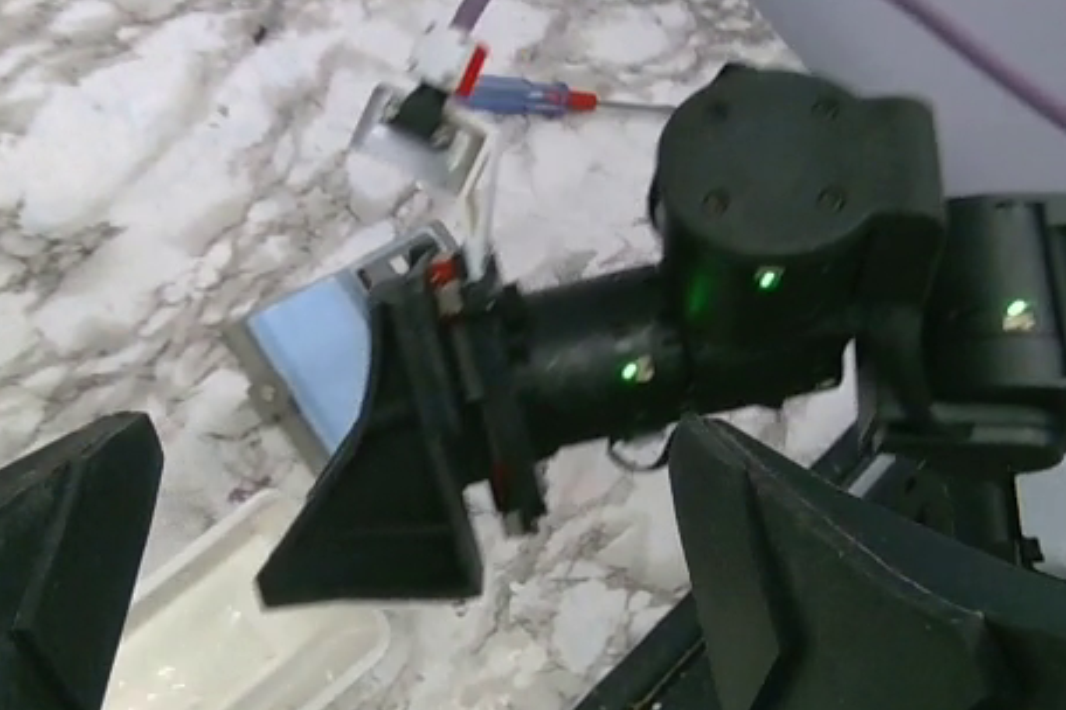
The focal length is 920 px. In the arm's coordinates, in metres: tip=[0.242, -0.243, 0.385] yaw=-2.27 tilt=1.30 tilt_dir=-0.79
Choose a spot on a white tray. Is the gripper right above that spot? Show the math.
White tray: pixel (220, 678)
Going straight down, the gripper lands at: (216, 633)
Offset right in the image ≈ 0.004 m
Offset up in the image ≈ -0.022 m
Image right, in the arm's axes = (cos(yaw), sin(yaw)) = (cos(-2.27), sin(-2.27)) = (-0.644, -0.765)
Image up, in the arm's axes = (-sin(yaw), cos(yaw)) = (0.765, -0.644)
Move = offset right × image right + offset up × image up = 0.004 × (-0.644, -0.765) + (-0.022) × (0.765, -0.644) = (-0.019, 0.011) m
New position = tip + move = (0.242, -0.243) + (-0.019, 0.011) = (0.223, -0.232) m
Length of the move = √((-0.019)² + 0.011²) = 0.022 m
Lined up (within 0.02 m)? 0.022 ≥ 0.02, so no
